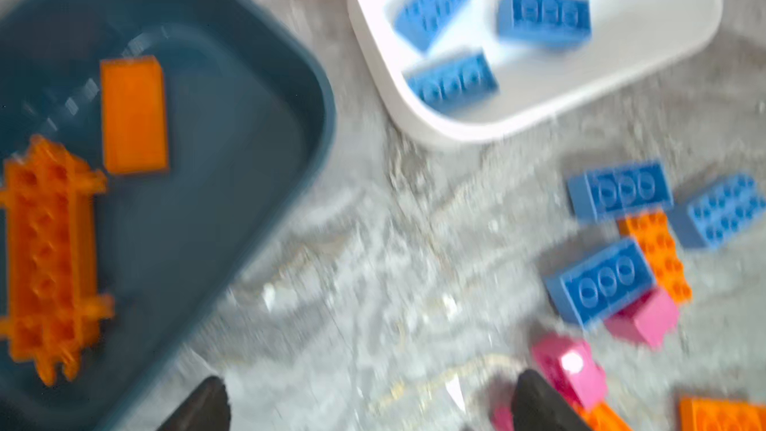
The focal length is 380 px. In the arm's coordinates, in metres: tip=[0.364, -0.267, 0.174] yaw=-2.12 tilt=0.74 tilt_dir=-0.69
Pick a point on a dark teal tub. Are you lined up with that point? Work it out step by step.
Dark teal tub: pixel (265, 70)
Going straight down, the gripper lands at: (332, 331)
Error right in the image ≈ -0.047 m
Error up in the image ≈ 0.151 m
Image right, in the arm's axes = (cos(yaw), sin(yaw)) = (cos(-2.12), sin(-2.12)) = (-0.522, -0.853)
Image up, in the arm's axes = (-sin(yaw), cos(yaw)) = (0.853, -0.522)
Move = error right * image right + error up * image up = -0.047 * (-0.522, -0.853) + 0.151 * (0.853, -0.522) = (0.153, -0.039) m
Goal = tip + move = (0.364, -0.267) + (0.153, -0.039) = (0.517, -0.306) m
Length of the move = sqrt(0.153^2 + (-0.039)^2) = 0.158 m
Lined up (within 0.02 m)? 0.158 >= 0.02, so no
